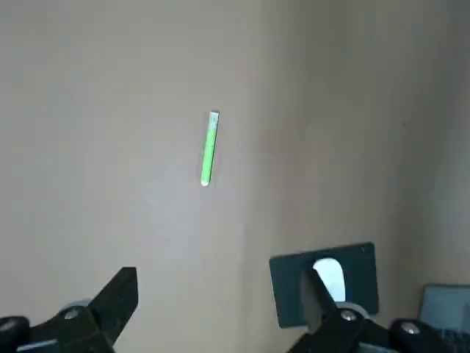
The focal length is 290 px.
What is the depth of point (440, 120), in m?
0.51
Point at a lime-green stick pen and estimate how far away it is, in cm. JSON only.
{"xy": [208, 159], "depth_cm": 52.1}
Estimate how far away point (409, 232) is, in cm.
54.8
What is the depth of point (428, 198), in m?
0.54
